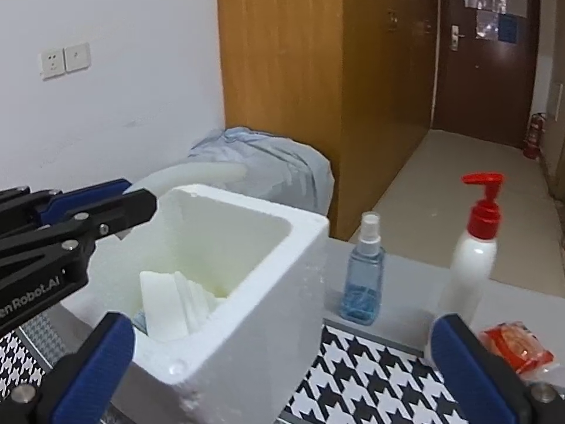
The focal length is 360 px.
<question>xyz of the blue spray bottle relative to the camera, in cm, axes x forward, y right, z down.</question>
<answer>37.2, 8.6, 9.6</answer>
